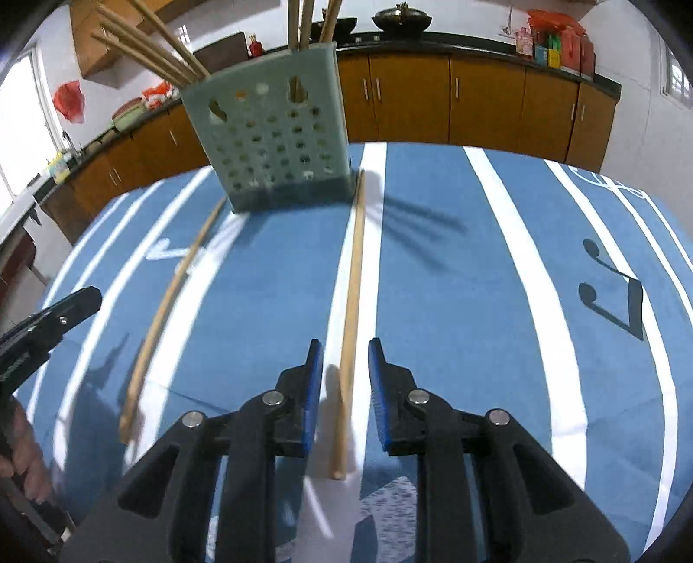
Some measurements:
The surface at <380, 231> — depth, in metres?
0.210 m
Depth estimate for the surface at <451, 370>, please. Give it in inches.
5.2 in
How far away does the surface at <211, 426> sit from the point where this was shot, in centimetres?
6.6 cm
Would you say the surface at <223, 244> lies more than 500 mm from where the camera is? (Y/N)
N
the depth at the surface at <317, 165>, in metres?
0.219 m
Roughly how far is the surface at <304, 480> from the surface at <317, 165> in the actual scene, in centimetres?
23.2 cm
